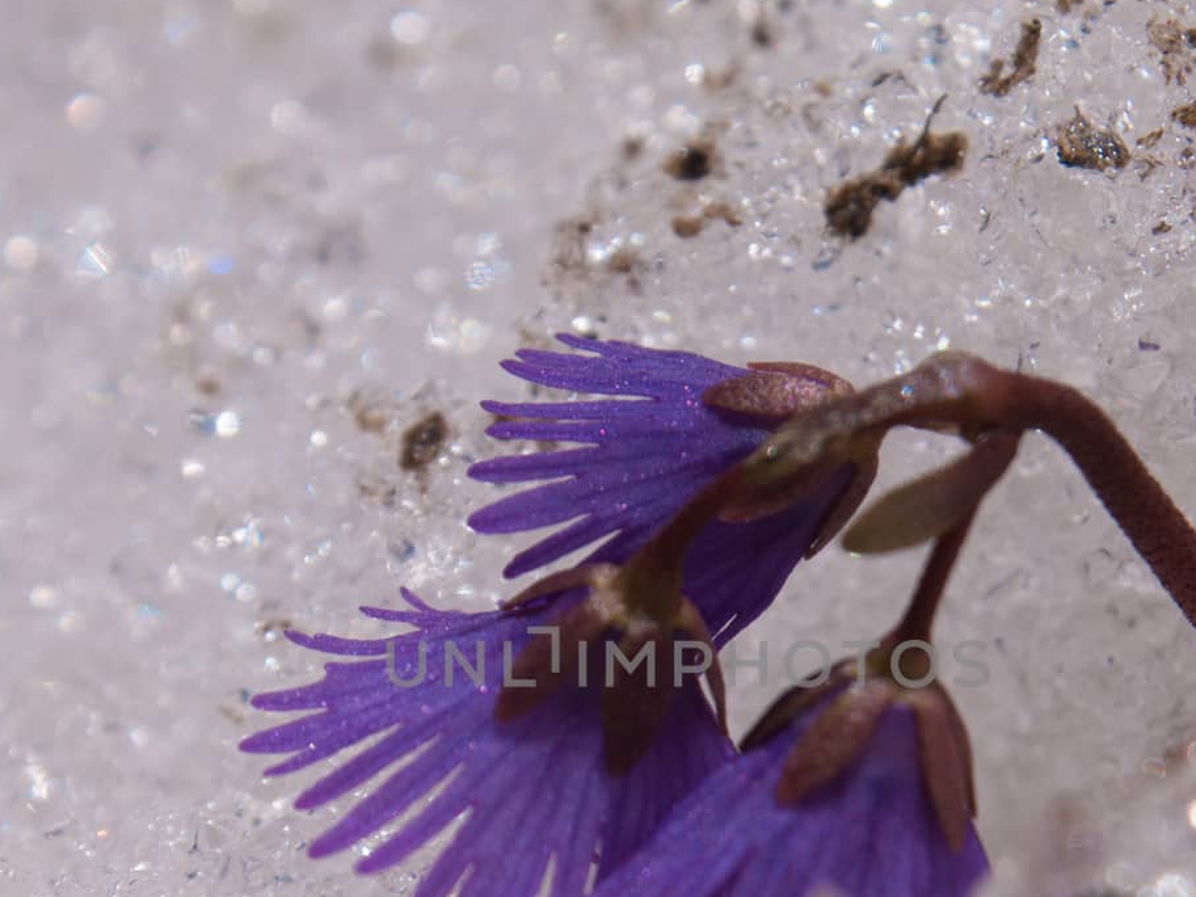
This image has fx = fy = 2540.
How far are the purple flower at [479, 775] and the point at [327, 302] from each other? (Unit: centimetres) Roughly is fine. About 5 cm.
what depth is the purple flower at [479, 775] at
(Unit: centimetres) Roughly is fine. About 9 cm.
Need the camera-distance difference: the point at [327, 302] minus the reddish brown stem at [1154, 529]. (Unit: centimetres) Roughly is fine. About 3 cm.
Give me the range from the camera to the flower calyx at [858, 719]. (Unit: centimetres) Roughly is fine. About 9 cm.
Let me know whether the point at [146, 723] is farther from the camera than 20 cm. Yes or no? No.
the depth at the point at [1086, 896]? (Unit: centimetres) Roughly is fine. About 8 cm.
